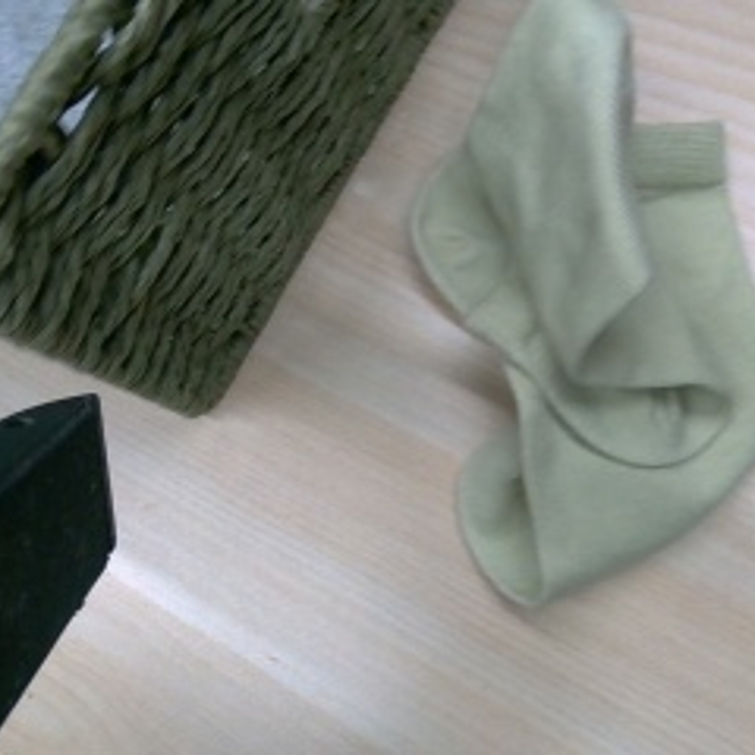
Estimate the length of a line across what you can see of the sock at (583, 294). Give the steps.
Real size ≈ 8.2 cm
Edge pixels: (463, 314), (745, 268)
Size in the image = sqrt((745 - 463)^2 + (314 - 268)^2) = 286 px
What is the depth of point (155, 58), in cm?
11.7
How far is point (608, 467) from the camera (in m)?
0.193
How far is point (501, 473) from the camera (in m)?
0.197
